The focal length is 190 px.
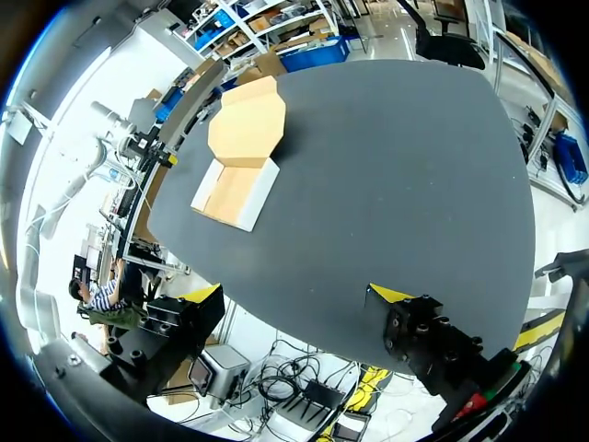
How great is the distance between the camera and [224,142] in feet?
1.385

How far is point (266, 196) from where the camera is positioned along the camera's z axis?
1.213 ft

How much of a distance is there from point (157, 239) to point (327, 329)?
2.100ft

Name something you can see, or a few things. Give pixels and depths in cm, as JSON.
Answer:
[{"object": "box", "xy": [236, 188], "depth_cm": 42.8}]

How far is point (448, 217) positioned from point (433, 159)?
0.328 feet

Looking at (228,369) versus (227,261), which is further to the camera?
(228,369)

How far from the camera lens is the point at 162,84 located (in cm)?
216.6

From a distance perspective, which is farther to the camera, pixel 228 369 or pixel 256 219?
pixel 228 369

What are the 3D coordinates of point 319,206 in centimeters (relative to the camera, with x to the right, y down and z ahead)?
(3.7, -2.4, 31.1)

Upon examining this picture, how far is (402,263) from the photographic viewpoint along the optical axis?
0.224 m

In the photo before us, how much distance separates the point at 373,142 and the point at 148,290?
2480 millimetres

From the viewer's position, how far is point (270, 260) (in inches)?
12.60

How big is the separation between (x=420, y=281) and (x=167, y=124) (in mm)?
2143

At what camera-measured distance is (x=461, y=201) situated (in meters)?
0.204

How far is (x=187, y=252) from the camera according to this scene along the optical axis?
444 mm

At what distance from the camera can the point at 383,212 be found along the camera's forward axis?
0.260 metres

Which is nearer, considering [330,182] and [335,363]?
[330,182]

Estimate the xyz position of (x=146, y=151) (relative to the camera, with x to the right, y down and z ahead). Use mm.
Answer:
(-486, -227, 459)
